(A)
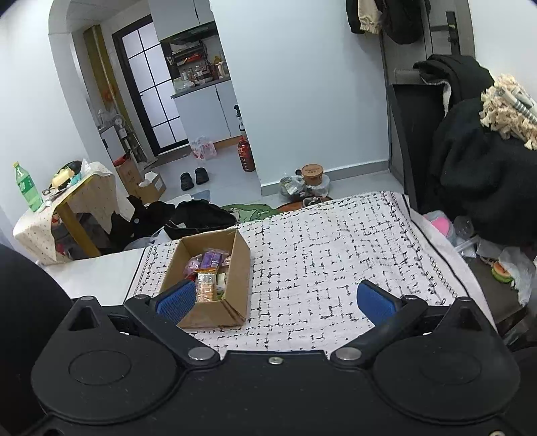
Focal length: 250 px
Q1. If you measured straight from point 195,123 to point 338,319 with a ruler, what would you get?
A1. 265.8 cm.

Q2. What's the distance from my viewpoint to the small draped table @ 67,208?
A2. 89.5 cm.

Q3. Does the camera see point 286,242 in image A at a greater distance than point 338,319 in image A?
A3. Yep.

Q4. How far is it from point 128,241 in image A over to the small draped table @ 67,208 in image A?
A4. 64.6 cm.

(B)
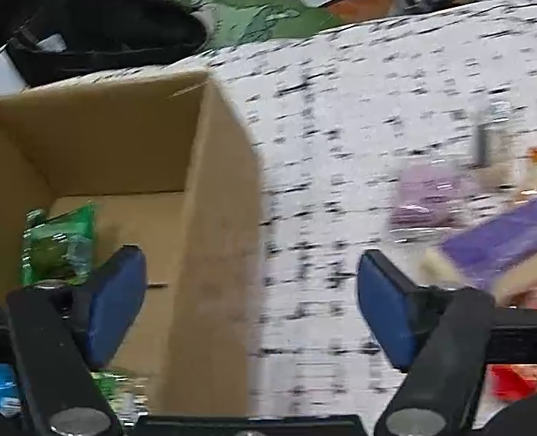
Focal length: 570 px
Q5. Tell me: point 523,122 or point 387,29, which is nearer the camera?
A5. Point 523,122.

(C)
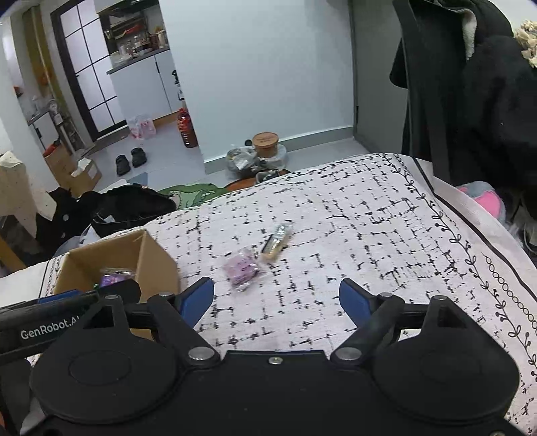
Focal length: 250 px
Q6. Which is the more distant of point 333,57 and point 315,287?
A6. Point 333,57.

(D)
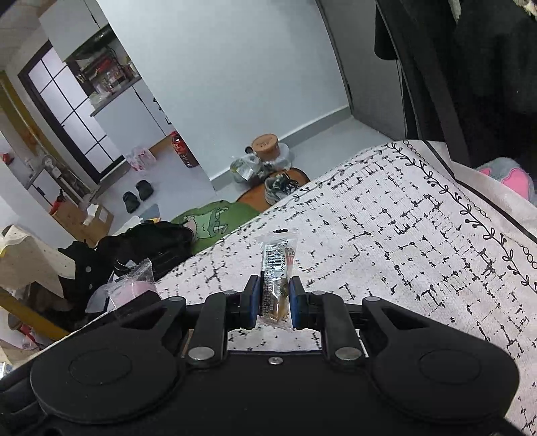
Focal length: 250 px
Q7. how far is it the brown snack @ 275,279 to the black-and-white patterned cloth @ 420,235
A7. 23.0 cm.

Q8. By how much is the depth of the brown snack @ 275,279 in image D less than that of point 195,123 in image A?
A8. 240.0 cm.

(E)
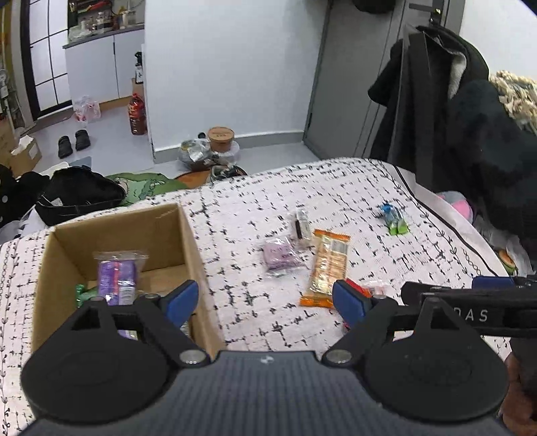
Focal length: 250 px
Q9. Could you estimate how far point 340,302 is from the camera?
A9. 12.2 cm.

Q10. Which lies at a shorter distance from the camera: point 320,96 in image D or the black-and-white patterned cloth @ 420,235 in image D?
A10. The black-and-white patterned cloth @ 420,235 in image D.

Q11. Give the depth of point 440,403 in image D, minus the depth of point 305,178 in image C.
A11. -40.3 cm.

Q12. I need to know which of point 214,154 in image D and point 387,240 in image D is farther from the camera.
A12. Point 214,154 in image D.

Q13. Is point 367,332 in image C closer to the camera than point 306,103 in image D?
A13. Yep.

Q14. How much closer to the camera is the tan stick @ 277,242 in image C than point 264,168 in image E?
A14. 100.0 cm.

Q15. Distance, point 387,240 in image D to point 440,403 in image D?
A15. 27.8 cm.

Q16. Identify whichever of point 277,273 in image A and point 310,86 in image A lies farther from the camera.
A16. Point 310,86 in image A.

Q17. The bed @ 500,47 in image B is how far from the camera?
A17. 37.1 cm.

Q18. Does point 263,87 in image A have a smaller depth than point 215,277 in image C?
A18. Nope.

